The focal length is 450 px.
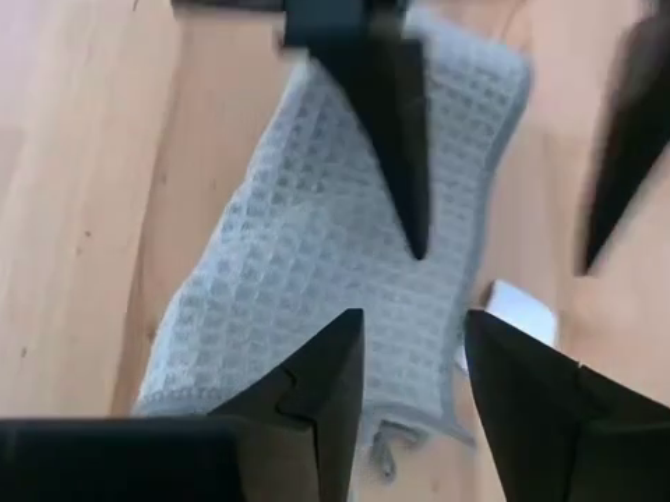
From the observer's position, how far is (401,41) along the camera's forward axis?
120mm

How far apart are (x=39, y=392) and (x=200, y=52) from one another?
0.490ft

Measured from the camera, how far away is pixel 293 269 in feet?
0.485

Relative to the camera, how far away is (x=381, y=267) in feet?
0.538

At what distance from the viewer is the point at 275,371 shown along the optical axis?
7.5 centimetres

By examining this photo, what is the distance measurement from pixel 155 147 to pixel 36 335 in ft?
0.268

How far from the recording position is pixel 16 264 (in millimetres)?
169

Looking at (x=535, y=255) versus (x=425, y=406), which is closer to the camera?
(x=425, y=406)

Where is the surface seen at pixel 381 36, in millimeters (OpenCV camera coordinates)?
(12, -53, 111)

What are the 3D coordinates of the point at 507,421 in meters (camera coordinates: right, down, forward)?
(0.031, 0.031, 0.078)

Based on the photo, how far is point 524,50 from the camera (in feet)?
0.813

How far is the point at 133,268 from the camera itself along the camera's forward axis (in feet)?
0.576

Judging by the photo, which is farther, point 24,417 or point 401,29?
point 24,417

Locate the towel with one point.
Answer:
(331,239)

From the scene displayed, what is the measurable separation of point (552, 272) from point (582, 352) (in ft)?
0.129

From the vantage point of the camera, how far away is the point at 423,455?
0.569ft

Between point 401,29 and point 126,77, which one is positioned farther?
point 126,77

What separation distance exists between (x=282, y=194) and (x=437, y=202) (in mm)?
63
